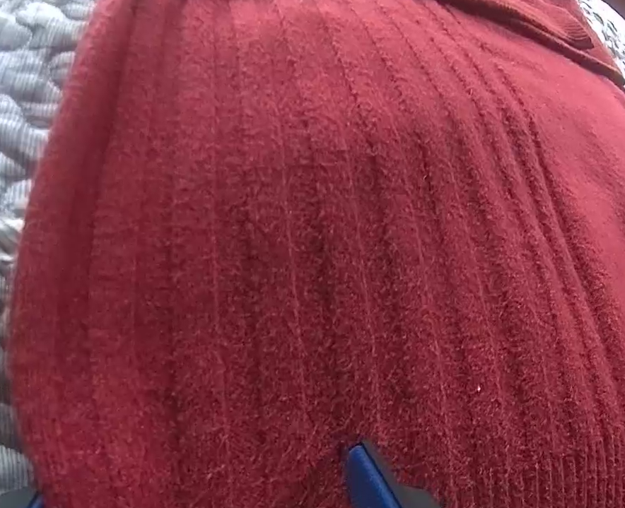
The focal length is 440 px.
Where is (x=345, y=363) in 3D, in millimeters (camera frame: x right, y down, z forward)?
(10, 31, 122)

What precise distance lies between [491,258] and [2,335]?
16.5 cm

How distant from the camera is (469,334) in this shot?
0.140m

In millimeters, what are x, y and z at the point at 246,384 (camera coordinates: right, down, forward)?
(-17, 34, 108)

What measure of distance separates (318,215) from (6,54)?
5.40 inches

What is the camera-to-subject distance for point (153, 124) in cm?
13.1

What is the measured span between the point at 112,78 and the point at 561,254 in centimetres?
19.3

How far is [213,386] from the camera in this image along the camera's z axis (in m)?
0.104

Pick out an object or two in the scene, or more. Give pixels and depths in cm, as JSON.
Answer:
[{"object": "dark red knitted sweater", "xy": [357, 220], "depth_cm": 14.3}]

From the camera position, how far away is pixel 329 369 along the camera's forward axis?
11.9 cm

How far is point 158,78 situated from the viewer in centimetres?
14.2

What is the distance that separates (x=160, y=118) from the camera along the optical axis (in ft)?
0.439

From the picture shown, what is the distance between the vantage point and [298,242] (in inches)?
5.19

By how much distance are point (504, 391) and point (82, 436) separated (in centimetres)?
13.1

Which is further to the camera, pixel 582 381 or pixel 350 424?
pixel 582 381

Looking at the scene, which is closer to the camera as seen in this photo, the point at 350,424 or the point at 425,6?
the point at 350,424

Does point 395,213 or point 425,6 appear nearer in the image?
point 395,213

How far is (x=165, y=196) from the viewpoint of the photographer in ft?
0.398
